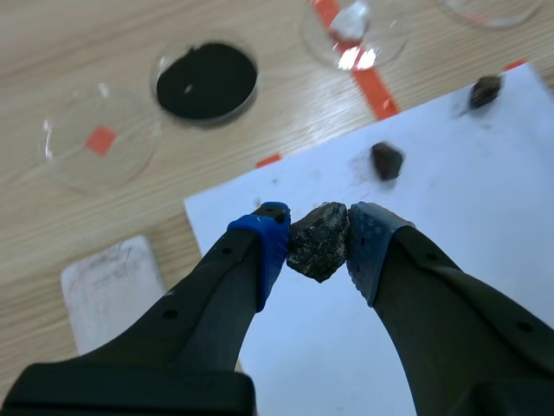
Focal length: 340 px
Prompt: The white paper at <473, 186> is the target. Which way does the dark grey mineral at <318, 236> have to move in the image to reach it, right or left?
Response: right

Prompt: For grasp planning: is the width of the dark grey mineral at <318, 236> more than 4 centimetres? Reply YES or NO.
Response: NO

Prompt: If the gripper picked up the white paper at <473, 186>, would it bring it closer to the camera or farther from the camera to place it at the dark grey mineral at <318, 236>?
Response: closer

